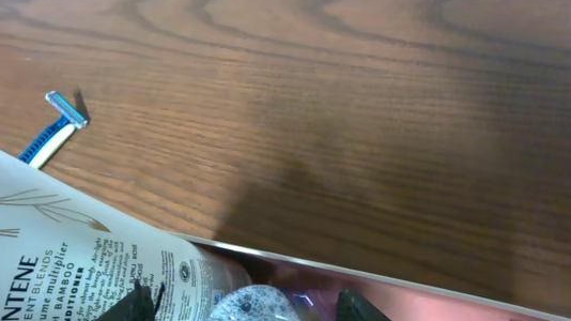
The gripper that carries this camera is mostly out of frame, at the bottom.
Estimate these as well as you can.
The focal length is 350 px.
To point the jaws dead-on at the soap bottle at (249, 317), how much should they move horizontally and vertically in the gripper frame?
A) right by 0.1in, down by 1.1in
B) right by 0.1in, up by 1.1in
A

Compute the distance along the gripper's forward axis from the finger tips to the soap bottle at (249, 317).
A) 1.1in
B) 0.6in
A

